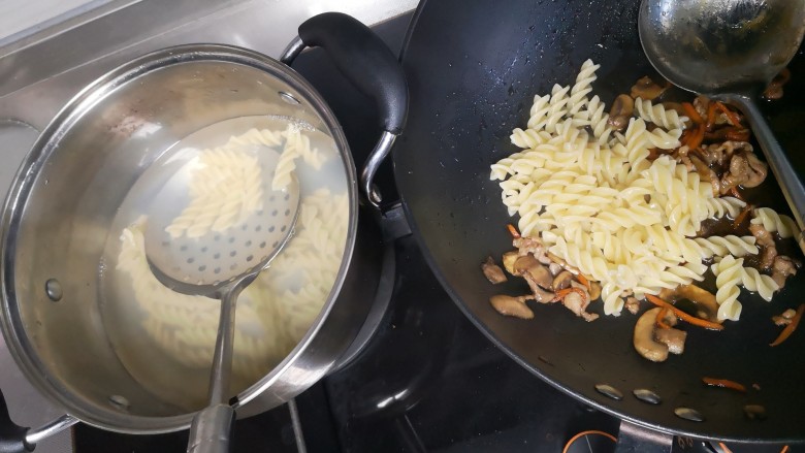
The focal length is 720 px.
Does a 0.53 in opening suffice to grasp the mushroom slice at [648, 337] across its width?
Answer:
no
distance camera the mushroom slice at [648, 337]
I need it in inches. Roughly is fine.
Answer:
17
